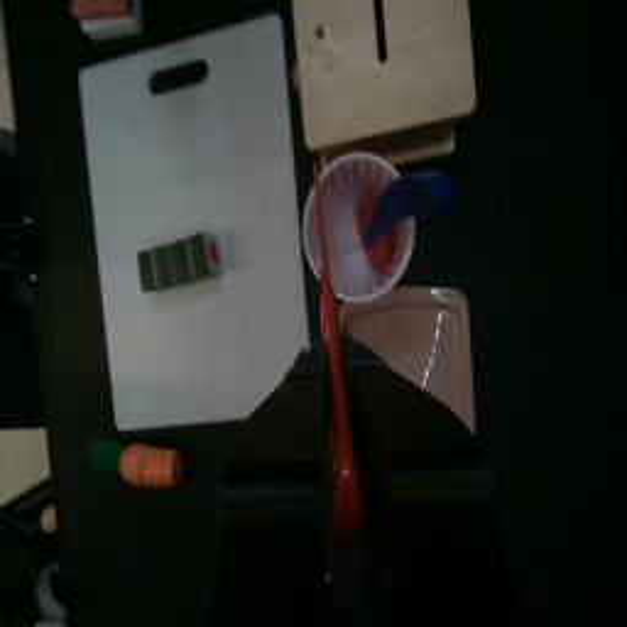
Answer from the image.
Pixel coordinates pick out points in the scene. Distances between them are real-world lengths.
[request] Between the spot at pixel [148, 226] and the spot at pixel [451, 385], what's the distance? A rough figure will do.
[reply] 16 inches
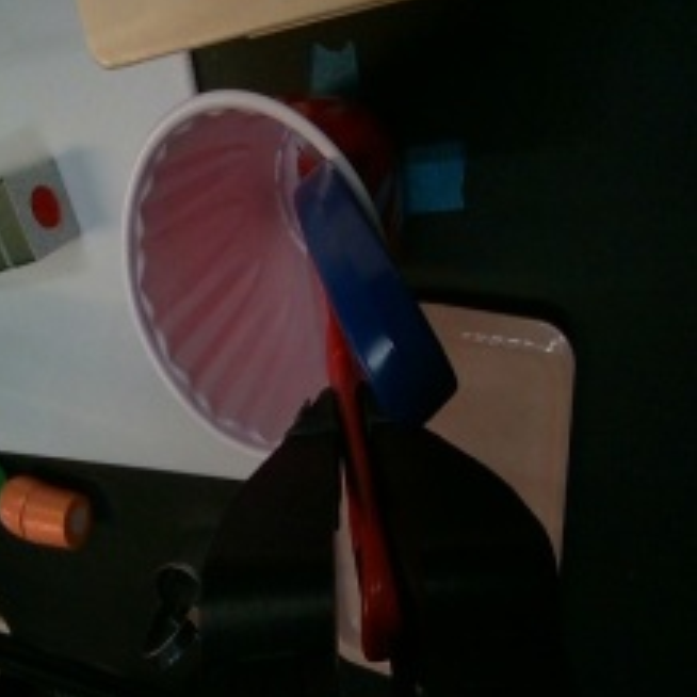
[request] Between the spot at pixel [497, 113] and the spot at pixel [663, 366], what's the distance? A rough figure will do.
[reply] 5 inches
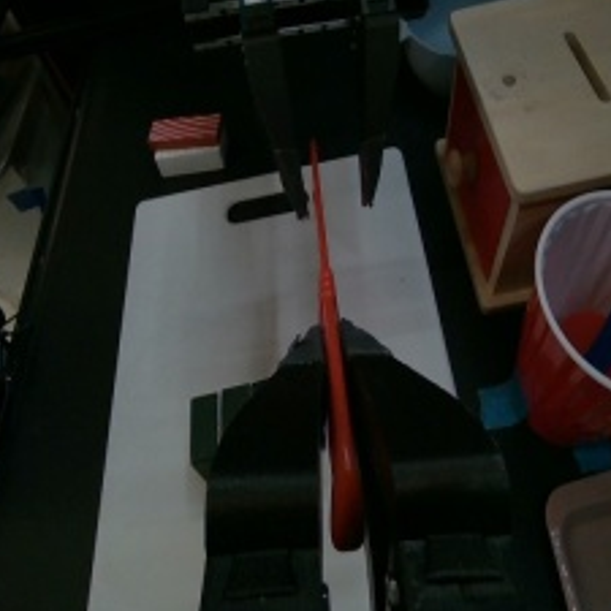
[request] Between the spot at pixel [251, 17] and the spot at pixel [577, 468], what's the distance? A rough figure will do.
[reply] 12 inches
